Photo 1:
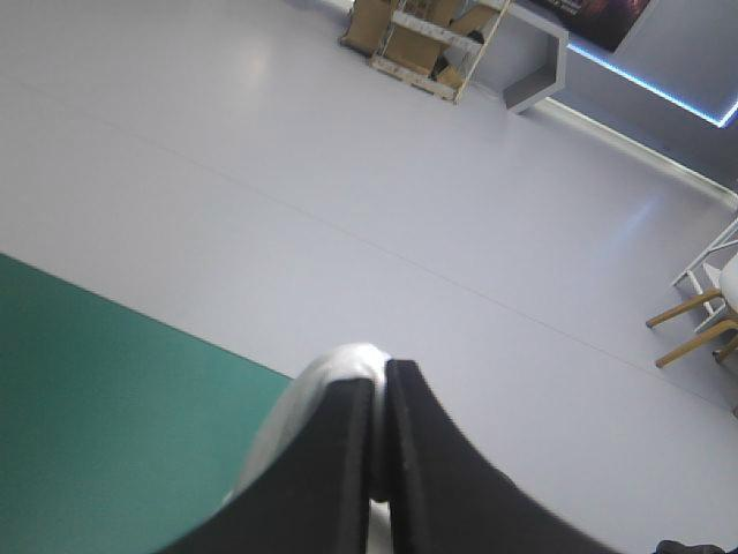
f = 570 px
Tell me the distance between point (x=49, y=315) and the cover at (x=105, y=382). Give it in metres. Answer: ~0.116 m
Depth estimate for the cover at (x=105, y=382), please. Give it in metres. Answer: ~0.655 m
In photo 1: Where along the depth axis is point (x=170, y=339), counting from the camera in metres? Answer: ~0.738 m
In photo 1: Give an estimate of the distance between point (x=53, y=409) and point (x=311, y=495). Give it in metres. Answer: ~0.641 m
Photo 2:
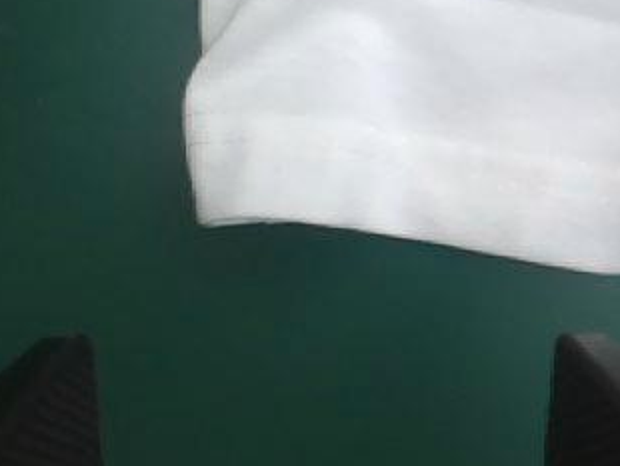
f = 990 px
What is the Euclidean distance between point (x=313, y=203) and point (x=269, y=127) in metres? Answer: ~0.018 m
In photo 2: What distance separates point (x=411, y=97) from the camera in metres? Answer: ~0.198 m
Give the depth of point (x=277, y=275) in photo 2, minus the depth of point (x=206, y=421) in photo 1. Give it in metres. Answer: -0.459 m
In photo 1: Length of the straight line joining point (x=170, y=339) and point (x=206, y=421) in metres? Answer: ~0.127 m
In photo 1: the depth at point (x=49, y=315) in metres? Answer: ~0.690 m
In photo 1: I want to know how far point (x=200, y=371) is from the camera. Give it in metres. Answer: ~0.722 m
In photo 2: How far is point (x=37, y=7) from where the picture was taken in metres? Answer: ~0.205 m
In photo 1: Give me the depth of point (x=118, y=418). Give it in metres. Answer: ~0.629 m
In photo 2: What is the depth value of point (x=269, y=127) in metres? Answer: ~0.198 m
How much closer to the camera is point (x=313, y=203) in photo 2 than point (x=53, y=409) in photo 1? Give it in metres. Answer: 0.406 m
